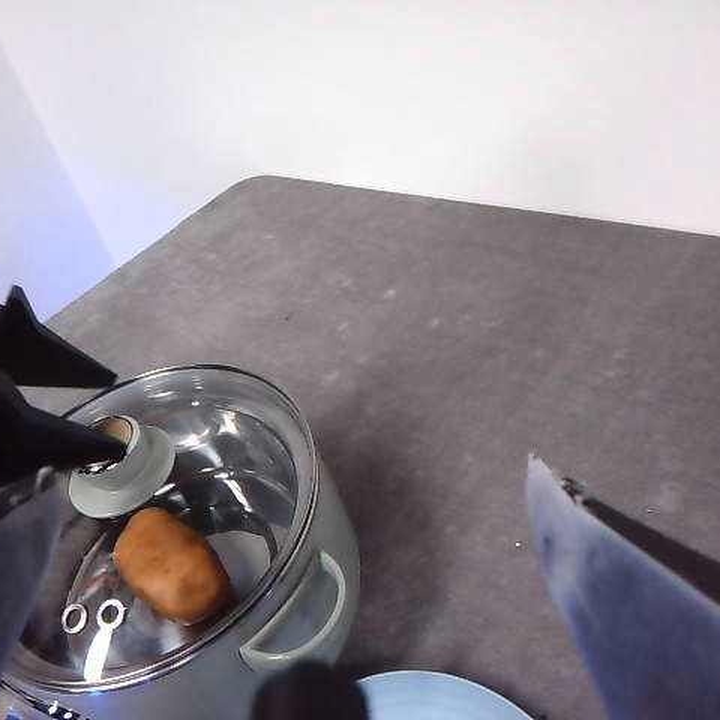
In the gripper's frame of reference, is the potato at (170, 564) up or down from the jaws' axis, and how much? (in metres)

Down by 0.22 m.

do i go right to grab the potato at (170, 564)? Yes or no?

No.

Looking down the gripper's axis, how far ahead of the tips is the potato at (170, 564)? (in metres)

0.25 m.

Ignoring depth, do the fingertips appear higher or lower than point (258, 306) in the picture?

Lower.

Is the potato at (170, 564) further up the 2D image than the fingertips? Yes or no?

No.

